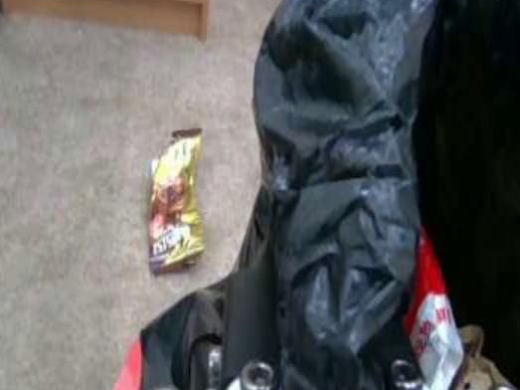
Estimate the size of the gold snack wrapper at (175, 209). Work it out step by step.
Actual size ~ 18.9 cm
Edge pixels: (174, 132), (176, 268)
Size in the image = sqrt((176 - 174)**2 + (268 - 132)**2) = 136 px
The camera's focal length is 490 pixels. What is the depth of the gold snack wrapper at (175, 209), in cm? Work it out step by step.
Depth = focal length * actual size / size in the image = 490 * 18.9 / 136 = 68.1 cm
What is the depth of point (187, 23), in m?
0.965
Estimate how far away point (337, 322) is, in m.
0.097
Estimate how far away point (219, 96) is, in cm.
87.5
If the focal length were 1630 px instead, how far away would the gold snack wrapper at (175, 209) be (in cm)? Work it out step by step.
Depth = focal length * actual size / size in the image = 1630 * 18.9 / 136 = 226.5 cm
